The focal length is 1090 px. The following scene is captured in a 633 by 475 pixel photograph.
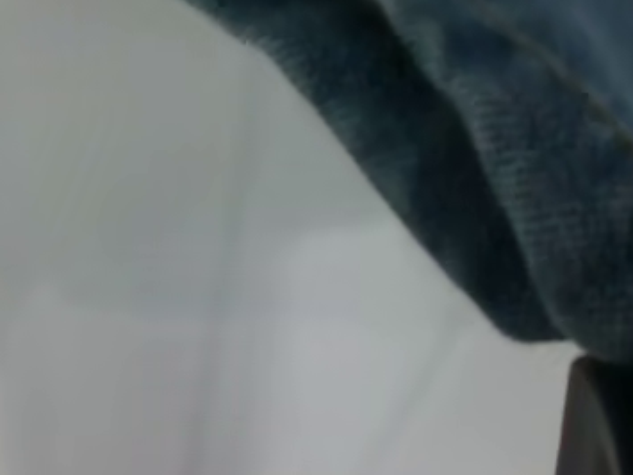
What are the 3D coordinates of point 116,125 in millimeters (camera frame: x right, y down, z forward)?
(-46, -26, 248)

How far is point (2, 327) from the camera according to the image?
26.4 cm

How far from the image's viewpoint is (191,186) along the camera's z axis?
0.844 ft

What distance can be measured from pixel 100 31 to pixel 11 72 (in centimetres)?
2.2

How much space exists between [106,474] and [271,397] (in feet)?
0.155

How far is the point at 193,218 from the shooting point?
261 mm

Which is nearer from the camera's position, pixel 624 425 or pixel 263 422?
pixel 624 425

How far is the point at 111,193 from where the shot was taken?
10.01 inches

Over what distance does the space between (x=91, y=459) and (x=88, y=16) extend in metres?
0.115

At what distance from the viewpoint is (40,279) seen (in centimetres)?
26.0

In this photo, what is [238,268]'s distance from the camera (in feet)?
0.879

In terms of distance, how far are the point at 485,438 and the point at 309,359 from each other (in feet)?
0.181

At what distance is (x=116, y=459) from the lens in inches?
11.12

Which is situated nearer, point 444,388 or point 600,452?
point 600,452

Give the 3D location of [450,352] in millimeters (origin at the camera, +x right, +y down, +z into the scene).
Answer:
(35, 30, 288)

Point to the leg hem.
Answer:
[534,161]

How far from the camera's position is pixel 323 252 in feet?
0.887
